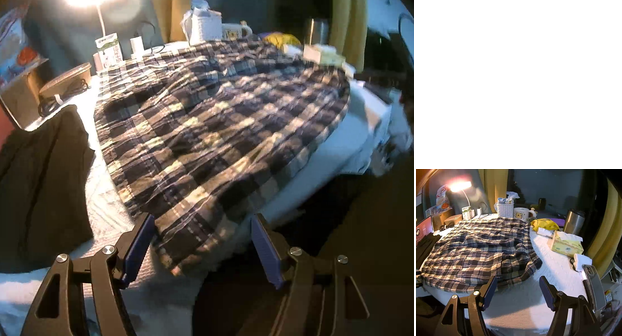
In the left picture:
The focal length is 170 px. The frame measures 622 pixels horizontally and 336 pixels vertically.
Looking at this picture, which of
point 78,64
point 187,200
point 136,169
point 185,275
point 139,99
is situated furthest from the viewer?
point 78,64

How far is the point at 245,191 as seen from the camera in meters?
0.124

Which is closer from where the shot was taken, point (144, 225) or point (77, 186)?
point (144, 225)

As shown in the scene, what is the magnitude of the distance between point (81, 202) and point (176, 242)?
100mm

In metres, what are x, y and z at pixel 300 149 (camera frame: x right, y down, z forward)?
(0.089, -0.018, 0.145)

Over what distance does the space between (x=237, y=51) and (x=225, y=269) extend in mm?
443

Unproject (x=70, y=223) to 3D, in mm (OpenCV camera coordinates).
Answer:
(-119, 48, 109)

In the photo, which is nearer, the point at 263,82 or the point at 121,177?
the point at 121,177

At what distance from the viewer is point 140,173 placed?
144 millimetres

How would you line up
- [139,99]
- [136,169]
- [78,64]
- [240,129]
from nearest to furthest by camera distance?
[136,169] < [240,129] < [139,99] < [78,64]

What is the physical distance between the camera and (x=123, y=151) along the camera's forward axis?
161 millimetres

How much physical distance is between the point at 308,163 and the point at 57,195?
0.256 meters

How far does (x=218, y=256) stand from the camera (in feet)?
0.346

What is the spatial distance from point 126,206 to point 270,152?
0.426ft

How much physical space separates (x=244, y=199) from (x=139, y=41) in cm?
55.1

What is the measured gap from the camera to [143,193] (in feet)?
0.432

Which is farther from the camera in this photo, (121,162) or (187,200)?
(121,162)

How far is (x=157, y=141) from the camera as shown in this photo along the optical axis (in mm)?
168

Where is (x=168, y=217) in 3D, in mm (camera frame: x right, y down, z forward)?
(-27, 35, 117)

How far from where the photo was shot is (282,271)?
62 millimetres

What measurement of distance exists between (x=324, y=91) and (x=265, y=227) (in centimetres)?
26.0

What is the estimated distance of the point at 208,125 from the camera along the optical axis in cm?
18.0

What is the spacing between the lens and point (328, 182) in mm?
147
